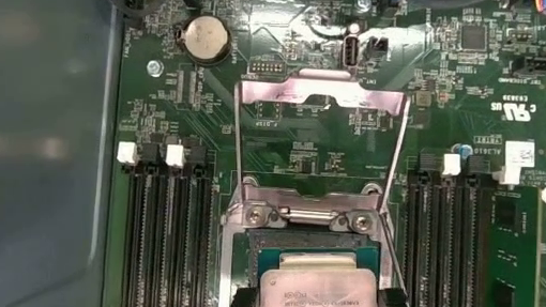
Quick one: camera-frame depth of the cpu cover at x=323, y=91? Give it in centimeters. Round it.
15 centimeters

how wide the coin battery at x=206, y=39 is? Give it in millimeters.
22 millimeters

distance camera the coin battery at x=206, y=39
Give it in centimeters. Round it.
19 centimeters

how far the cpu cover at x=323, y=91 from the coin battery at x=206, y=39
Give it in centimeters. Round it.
7 centimeters

